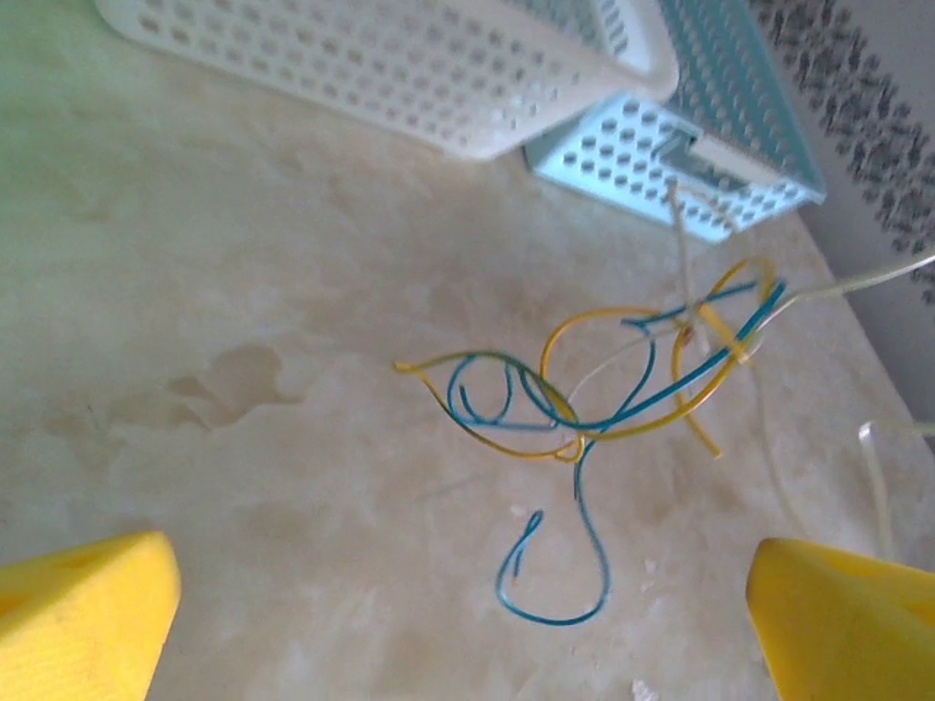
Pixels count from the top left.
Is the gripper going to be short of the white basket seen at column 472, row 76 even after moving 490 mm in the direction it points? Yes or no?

no

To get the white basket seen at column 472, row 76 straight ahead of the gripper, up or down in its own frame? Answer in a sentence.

In the gripper's frame, pointing straight at the white basket seen at column 472, row 76 requires the gripper to move up.

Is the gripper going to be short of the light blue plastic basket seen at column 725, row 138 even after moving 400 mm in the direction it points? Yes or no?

no

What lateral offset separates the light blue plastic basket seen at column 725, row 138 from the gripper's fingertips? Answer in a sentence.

To line the gripper up with the light blue plastic basket seen at column 725, row 138, it needs to move 14.7 cm right.

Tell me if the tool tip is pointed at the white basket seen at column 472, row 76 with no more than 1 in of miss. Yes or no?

no

